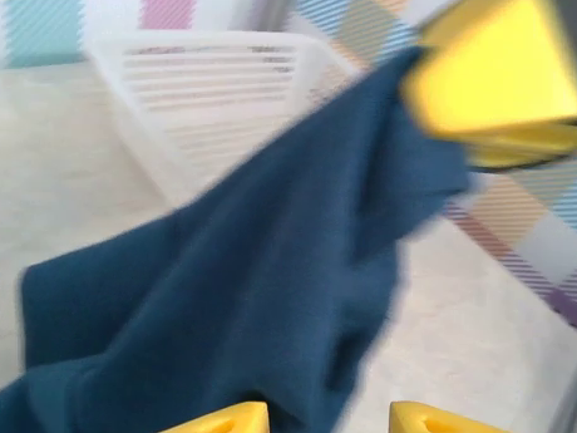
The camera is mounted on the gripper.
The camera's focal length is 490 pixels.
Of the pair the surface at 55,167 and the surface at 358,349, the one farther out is the surface at 55,167.
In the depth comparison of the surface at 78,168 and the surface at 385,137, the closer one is the surface at 385,137.
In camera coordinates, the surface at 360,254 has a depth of 12.1 centimeters.
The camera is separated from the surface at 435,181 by 11.5 centimeters.
